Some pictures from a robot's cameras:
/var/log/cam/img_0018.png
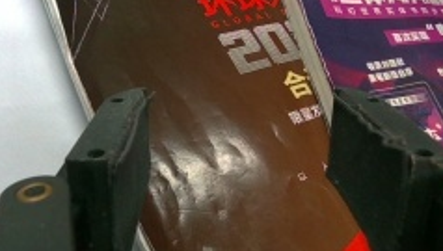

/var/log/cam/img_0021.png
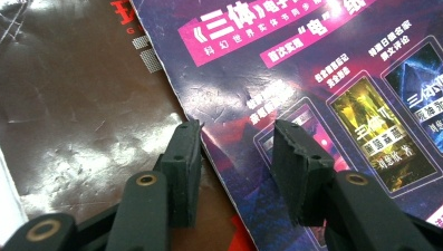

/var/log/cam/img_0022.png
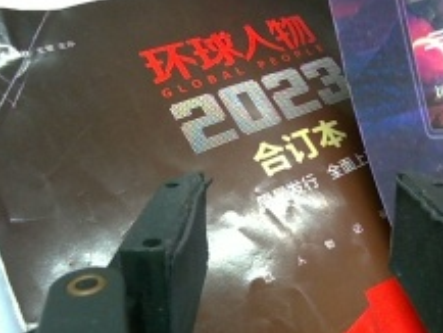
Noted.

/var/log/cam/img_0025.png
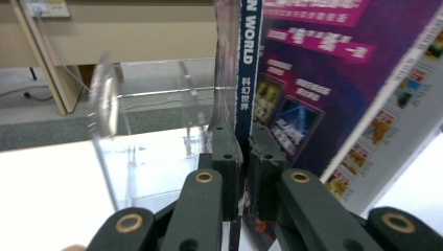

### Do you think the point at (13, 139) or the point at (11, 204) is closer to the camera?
the point at (11, 204)

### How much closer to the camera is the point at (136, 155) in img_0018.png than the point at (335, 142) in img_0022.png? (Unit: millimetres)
88 millimetres

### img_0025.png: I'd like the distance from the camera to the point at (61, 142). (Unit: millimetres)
roughly 1265 millimetres

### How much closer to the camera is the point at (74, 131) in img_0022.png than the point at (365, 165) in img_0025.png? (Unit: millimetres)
47 millimetres

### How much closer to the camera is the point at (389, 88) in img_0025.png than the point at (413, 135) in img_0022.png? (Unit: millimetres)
31 millimetres

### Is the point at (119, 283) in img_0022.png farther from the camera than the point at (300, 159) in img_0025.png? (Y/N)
N

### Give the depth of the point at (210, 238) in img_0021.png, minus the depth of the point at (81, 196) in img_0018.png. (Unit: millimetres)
32 millimetres

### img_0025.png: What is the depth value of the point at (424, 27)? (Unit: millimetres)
roughly 107 millimetres

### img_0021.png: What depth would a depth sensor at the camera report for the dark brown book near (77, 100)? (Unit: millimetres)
roughly 108 millimetres

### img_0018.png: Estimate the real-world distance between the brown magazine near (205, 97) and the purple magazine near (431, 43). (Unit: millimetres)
roughly 145 millimetres

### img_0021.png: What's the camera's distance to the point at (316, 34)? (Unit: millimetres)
roughly 141 millimetres

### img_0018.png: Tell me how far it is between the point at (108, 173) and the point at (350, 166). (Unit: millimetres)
roughly 55 millimetres

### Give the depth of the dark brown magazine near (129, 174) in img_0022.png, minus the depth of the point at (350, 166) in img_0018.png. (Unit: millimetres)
57 millimetres

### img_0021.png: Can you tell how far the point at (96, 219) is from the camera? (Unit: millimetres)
roughly 62 millimetres

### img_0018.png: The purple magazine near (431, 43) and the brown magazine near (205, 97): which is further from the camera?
the purple magazine

